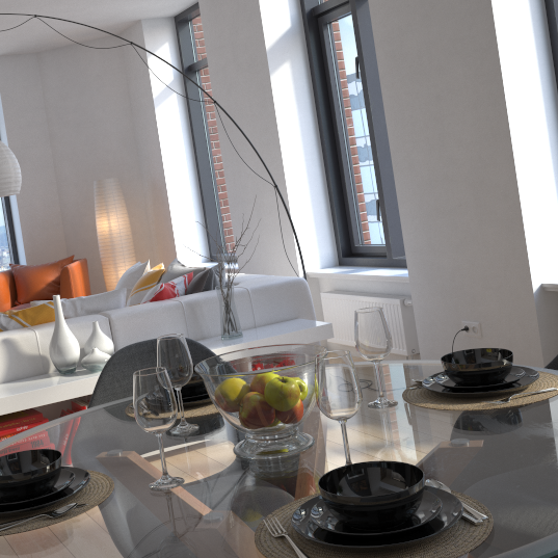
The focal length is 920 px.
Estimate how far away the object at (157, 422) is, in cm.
176.6
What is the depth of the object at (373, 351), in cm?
210.4
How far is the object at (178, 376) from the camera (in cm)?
215.1
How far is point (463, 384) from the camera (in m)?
2.081
